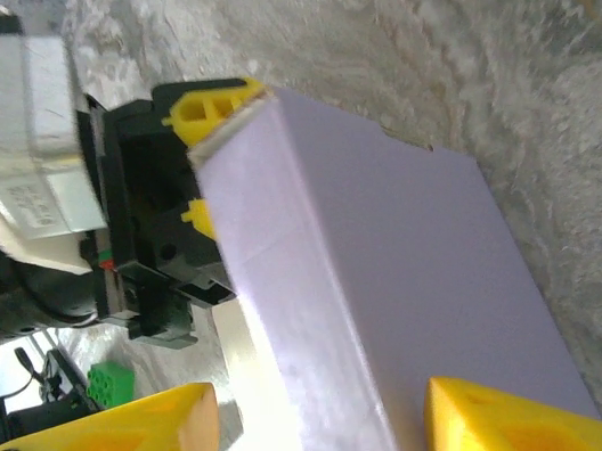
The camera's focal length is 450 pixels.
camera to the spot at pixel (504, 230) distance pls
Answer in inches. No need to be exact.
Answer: Estimated at 8 in.
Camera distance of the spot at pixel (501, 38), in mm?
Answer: About 217 mm.
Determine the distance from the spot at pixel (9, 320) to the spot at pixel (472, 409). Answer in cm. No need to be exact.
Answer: Roughly 19 cm in a straight line.
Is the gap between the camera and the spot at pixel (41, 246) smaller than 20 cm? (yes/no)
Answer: Yes
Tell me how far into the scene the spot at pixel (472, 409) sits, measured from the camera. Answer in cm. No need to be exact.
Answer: The camera is 7 cm from the spot at pixel (472, 409).
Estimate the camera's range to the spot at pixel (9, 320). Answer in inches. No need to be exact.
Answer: Around 7 in.
